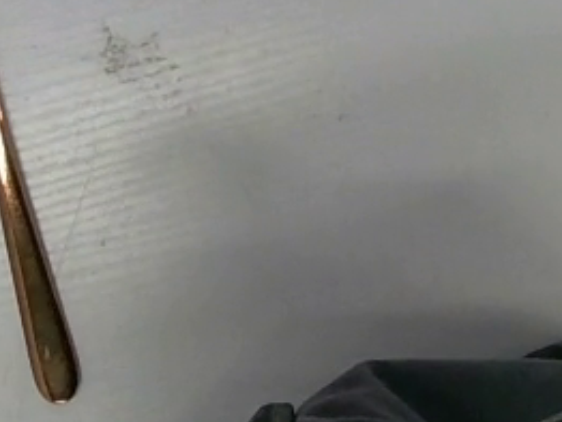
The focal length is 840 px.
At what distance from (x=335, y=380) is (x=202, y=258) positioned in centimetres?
4.8

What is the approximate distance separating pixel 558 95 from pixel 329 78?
6.3 cm

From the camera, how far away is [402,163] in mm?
226

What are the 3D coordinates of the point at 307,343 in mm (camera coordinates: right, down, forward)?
(7, 36, 225)

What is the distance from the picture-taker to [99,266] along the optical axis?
0.221m

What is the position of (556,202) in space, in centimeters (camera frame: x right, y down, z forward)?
(7.6, -0.2, 23.0)

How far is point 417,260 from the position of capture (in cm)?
22.7

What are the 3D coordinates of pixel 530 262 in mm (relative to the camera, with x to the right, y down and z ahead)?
(69, 14, 229)

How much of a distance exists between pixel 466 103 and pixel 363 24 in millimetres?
34

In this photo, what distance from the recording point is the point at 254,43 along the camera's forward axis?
0.222 meters

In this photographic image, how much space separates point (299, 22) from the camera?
0.223 meters

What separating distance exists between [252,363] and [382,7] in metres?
0.099

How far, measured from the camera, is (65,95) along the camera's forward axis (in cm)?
21.9

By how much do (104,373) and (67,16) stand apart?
0.091m

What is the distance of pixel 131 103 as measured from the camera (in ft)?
0.722

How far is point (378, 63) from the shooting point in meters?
0.225

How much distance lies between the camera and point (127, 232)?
0.724 feet

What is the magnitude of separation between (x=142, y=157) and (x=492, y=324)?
0.341ft
